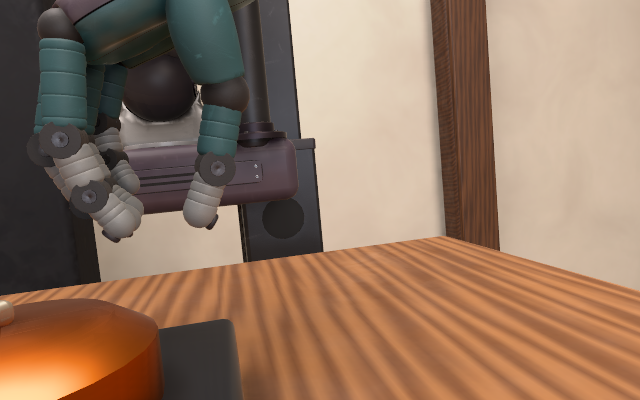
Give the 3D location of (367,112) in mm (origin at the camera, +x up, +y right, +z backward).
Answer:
(347, 188, -1824)

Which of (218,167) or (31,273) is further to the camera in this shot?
(31,273)

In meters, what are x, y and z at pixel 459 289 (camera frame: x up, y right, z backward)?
(-0.064, 0.100, -0.328)

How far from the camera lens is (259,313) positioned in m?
0.315

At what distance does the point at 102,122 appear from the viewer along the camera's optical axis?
24.3cm

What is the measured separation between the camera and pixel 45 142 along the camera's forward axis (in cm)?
18.6

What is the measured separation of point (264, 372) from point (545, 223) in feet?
6.849

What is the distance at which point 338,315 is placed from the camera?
0.973 feet

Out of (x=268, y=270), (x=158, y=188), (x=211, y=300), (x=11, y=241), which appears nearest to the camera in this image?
(x=211, y=300)

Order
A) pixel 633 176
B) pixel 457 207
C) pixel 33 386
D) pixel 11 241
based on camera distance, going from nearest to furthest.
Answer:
pixel 33 386
pixel 11 241
pixel 457 207
pixel 633 176

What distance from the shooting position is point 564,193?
2.054 m

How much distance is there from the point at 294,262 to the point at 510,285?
213 mm

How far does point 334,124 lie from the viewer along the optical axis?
1.797 meters

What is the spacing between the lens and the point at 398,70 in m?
1.843

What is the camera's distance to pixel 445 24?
5.756 feet

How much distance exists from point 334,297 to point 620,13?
236.3 centimetres

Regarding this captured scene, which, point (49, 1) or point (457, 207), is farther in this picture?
point (457, 207)

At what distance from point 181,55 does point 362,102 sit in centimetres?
166.6

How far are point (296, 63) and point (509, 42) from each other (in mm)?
924

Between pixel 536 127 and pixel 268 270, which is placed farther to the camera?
pixel 536 127

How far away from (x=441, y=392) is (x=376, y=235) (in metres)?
1.685

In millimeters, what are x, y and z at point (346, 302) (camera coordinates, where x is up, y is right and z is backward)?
(-72, 19, -322)

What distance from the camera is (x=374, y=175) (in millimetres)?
1848
